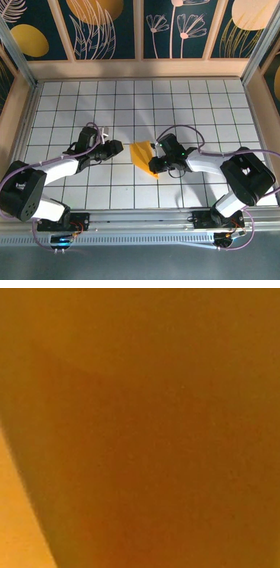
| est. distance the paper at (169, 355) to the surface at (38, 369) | 2.5 centimeters |
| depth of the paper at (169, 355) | 9.1 centimeters |
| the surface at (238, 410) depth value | 8.8 centimeters |
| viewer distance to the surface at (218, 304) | 8.7 centimeters |
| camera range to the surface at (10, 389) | 10.4 centimeters |
